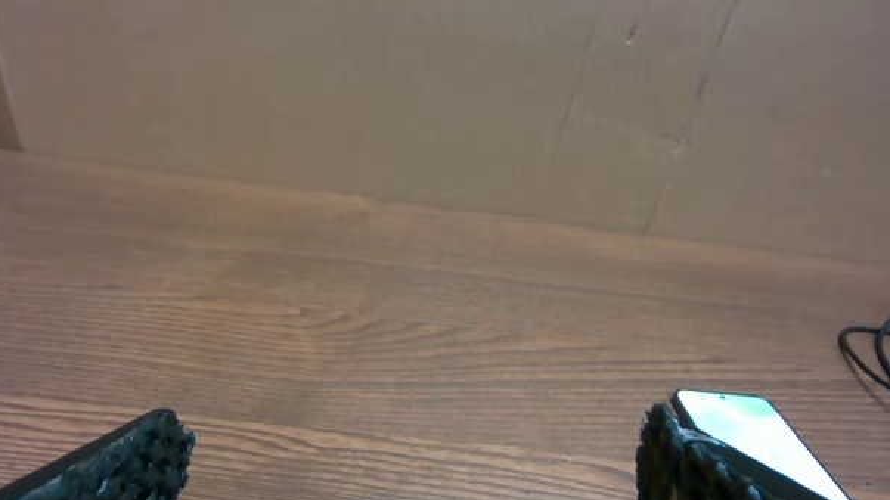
The forward offset of the phone from the gripper's fingertips along the gripper's pointing direction is 18.6 centimetres.
The horizontal offset in the image from the tool tip to the phone is 23.0 centimetres right.
